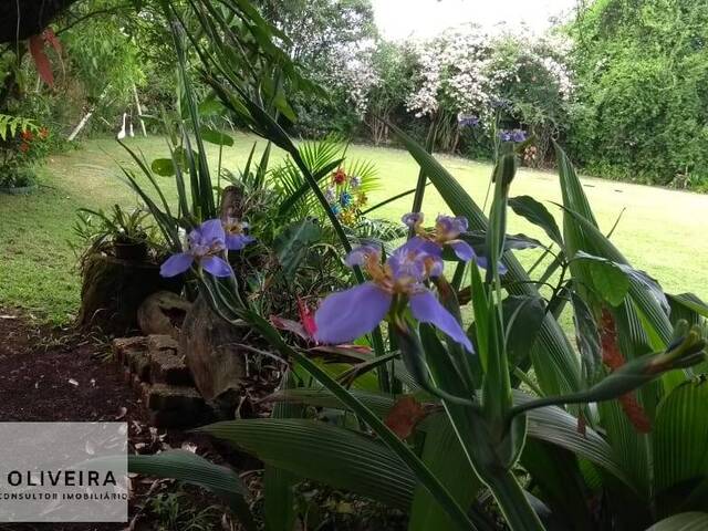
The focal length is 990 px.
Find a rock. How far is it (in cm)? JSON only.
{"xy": [214, 356], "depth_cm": 289.1}
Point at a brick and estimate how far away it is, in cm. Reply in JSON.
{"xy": [179, 418], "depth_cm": 289.2}
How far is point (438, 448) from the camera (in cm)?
183.7
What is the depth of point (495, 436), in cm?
152.6
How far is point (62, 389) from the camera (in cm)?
312.5
